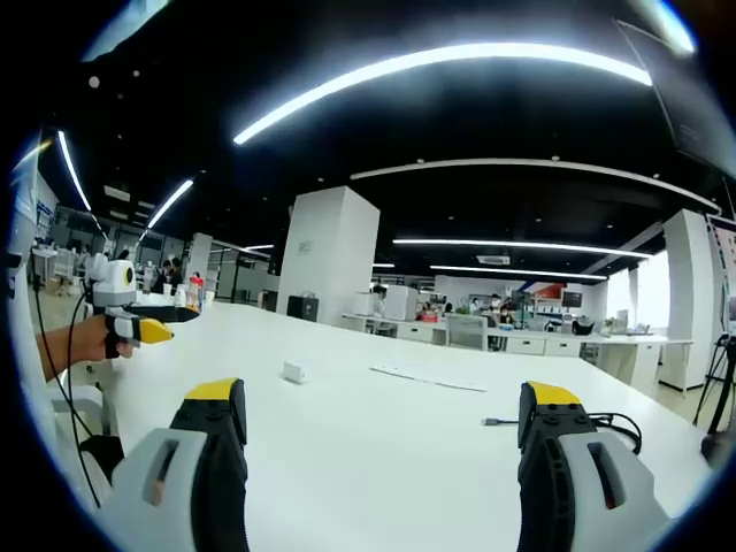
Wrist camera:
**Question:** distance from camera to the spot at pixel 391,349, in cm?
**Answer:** 93.8 centimeters from the camera.

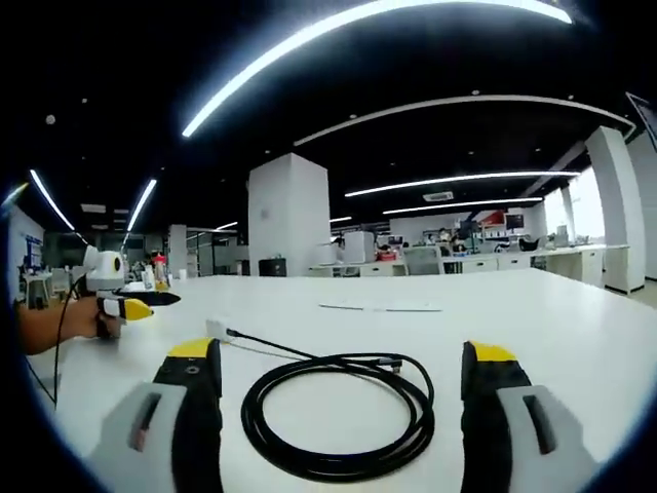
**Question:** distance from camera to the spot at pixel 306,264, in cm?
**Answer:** 345.5 centimeters from the camera.

